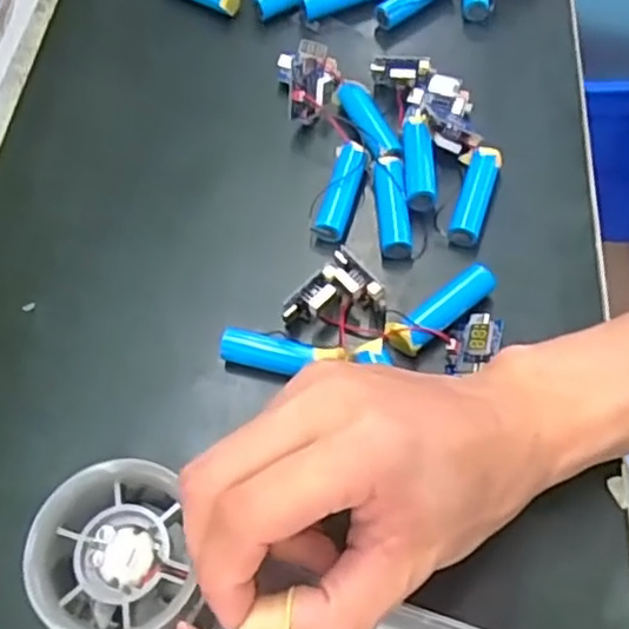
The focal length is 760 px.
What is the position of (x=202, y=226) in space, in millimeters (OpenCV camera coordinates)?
(-56, -44, 374)

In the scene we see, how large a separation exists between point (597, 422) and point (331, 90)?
8.44 inches

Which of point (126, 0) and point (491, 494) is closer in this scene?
point (491, 494)

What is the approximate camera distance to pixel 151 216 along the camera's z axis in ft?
1.250

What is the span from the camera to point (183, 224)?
1.233 ft

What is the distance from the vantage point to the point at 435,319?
0.321 m

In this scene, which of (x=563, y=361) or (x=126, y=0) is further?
(x=126, y=0)

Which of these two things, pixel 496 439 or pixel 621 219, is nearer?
pixel 496 439

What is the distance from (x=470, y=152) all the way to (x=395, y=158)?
3.8 centimetres

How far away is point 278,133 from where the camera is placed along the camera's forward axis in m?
0.395

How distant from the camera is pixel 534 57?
415 millimetres

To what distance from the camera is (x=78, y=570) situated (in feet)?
0.809

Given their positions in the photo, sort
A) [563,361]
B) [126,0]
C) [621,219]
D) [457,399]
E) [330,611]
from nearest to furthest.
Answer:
1. [330,611]
2. [457,399]
3. [563,361]
4. [126,0]
5. [621,219]

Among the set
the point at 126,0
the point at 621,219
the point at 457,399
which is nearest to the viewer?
the point at 457,399

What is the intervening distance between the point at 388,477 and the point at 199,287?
0.171 m

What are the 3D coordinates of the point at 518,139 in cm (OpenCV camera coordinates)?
(10.3, -8.8, 37.9)

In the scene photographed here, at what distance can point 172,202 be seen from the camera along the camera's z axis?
0.384 meters

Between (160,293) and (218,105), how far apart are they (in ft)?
0.403

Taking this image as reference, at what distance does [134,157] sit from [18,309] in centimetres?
10.5

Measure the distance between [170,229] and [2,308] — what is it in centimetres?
8.6

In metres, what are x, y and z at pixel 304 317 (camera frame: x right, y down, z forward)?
(-0.005, 0.001, 0.338)

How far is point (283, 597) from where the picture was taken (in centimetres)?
22.2

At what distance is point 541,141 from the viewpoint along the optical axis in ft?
1.248
